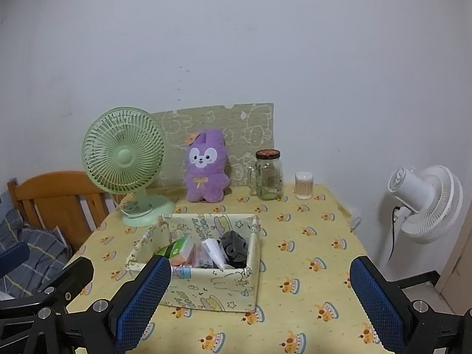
Is the purple plush toy a place that the cartoon-print fabric box located at (195, 288) reaches by moving closer to the camera or farther from the camera? farther
Up or down in the image: which way must the cartoon-print fabric box located at (195, 288) move to reach the purple plush toy? up
